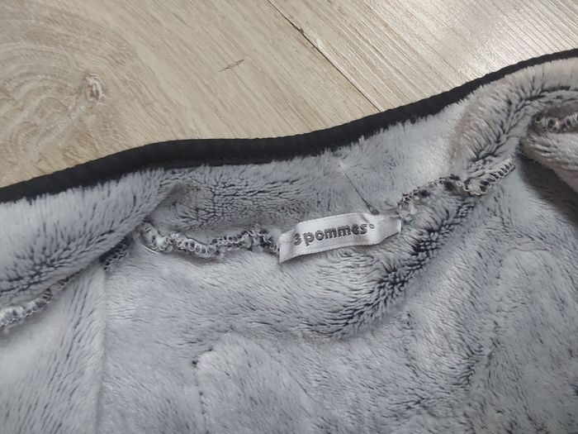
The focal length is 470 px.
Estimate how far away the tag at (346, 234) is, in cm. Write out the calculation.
Endpoints: (276, 245), (401, 221)
Actual span: about 6.2 cm
Span in pixels = sqrt((401 - 276)^2 + (245 - 221)^2) = 127 px
Distance from the camera = focal length * actual span / span in pixels = 470 * 6.2 / 127 = 22.9 cm
